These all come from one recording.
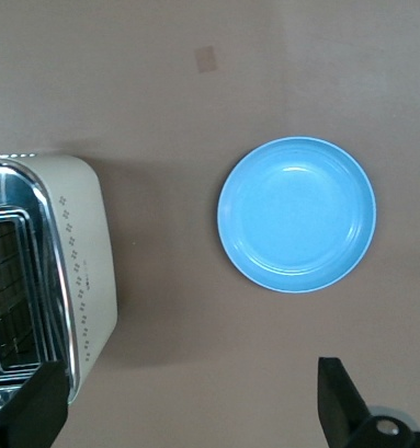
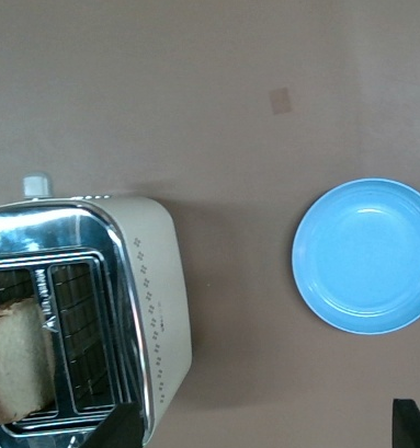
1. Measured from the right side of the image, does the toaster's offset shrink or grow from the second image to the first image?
grow
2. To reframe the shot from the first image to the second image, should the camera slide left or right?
left
